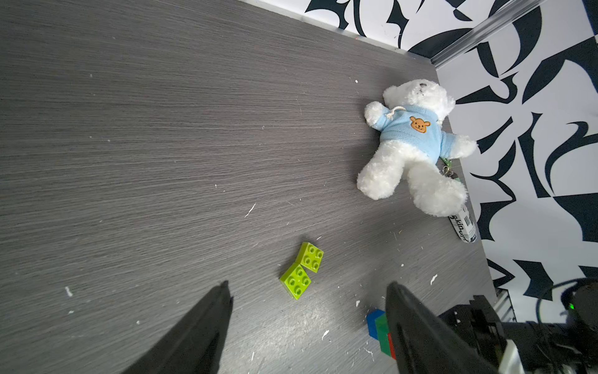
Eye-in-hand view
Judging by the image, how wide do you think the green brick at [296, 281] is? 37 millimeters.
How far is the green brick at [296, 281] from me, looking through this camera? 293 millimeters.
